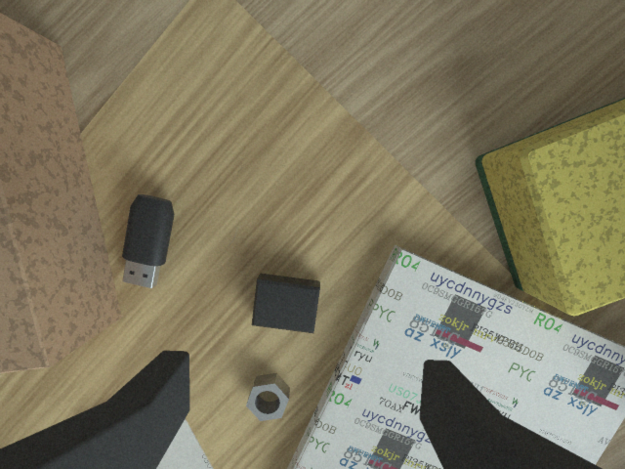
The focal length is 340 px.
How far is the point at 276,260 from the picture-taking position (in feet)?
0.569

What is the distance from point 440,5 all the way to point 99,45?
15.9cm

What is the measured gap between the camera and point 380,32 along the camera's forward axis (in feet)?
0.520

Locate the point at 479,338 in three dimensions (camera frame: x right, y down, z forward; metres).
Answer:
(0.082, 0.051, 0.167)

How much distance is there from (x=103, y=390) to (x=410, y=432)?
164mm

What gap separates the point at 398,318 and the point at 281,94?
121 millimetres

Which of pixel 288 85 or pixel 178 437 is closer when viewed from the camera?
pixel 288 85

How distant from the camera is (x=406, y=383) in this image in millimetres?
171

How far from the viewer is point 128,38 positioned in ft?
0.522

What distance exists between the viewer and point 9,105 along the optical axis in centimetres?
12.6

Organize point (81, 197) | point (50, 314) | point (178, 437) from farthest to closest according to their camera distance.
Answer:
point (178, 437) → point (81, 197) → point (50, 314)

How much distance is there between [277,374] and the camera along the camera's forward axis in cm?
18.1

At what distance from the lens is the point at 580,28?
0.158m

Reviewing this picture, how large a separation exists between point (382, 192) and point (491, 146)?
57mm

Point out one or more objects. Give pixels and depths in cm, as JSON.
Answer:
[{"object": "block", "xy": [285, 303], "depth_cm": 16.3}, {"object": "nut", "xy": [266, 406], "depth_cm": 18.0}, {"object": "plug", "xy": [146, 239], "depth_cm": 16.0}]

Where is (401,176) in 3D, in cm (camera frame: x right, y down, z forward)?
(4.4, -2.8, 16.7)

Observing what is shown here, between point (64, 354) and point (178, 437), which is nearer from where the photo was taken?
point (64, 354)

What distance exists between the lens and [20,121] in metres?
0.130
